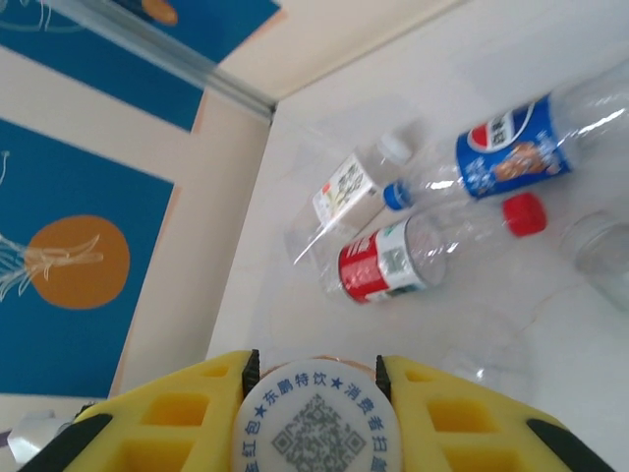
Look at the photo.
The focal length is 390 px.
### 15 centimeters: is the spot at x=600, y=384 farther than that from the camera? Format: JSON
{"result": true}

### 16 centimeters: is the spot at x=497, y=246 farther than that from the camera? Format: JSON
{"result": true}

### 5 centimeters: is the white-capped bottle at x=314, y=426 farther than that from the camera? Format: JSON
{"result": true}

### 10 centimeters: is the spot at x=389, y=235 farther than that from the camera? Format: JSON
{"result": true}

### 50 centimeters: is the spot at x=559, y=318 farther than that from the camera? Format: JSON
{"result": false}

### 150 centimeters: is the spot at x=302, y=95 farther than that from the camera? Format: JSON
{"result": false}

